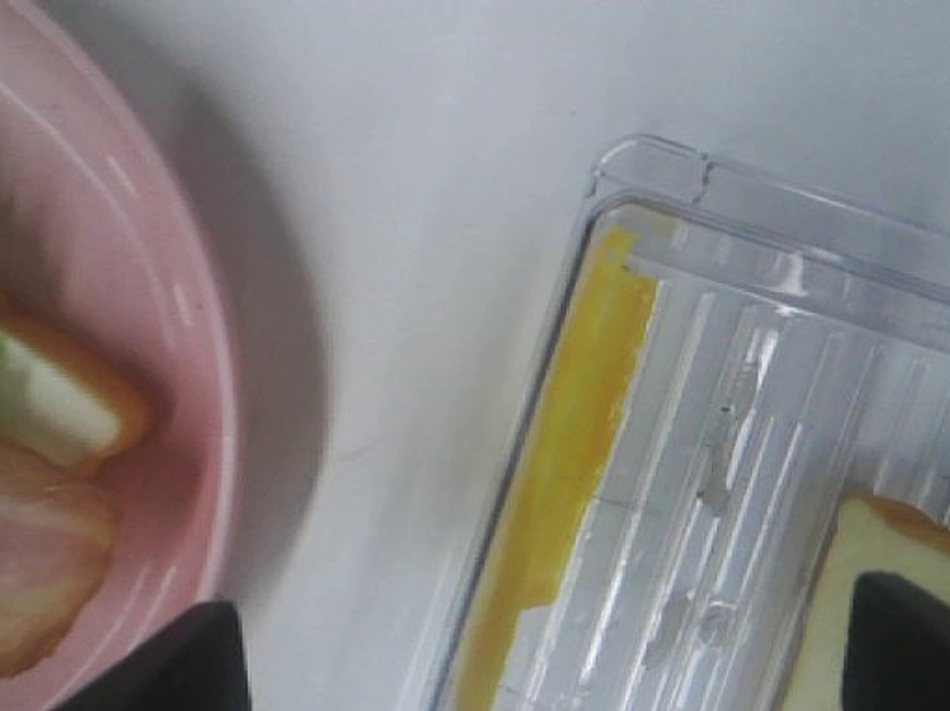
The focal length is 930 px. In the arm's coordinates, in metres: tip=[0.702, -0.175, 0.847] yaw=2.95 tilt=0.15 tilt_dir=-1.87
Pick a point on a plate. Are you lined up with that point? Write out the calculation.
Plate: at (56, 190)
Where the gripper would land: (514, 453)
Offset right in the picture ≈ -0.098 m
Offset up in the picture ≈ 0.058 m
Picture right, in the arm's axes = (cos(yaw), sin(yaw)) = (cos(2.95), sin(2.95)) = (-0.982, 0.190)
Picture up, in the arm's axes = (-sin(yaw), cos(yaw)) = (-0.190, -0.982)
Move = offset right × picture right + offset up × picture up = -0.098 × (-0.982, 0.190) + 0.058 × (-0.190, -0.982) = (0.085, -0.076) m
Target = tip + move = (0.702, -0.175) + (0.085, -0.076) = (0.787, -0.251) m
Length of the move = √(0.085² + (-0.076)²) = 0.114 m
Lined up (within 0.02 m)? 0.114 ≥ 0.02, so no
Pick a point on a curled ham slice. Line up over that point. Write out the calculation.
Curled ham slice: at (23, 529)
Where the gripper would land: (514, 453)
Offset right in the picture ≈ -0.094 m
Offset up in the picture ≈ -0.005 m
Picture right, in the arm's axes = (cos(yaw), sin(yaw)) = (cos(2.95), sin(2.95)) = (-0.982, 0.190)
Picture up, in the arm's axes = (-sin(yaw), cos(yaw)) = (-0.190, -0.982)
Move = offset right × picture right + offset up × picture up = -0.094 × (-0.982, 0.190) + (-0.005) × (-0.190, -0.982) = (0.093, -0.013) m
Target = tip + move = (0.702, -0.175) + (0.093, -0.013) = (0.795, -0.188) m
Length of the move = √(0.093² + (-0.013)²) = 0.094 m
Lined up before the move (within 0.02 m)? 0.094 ≥ 0.02, so no
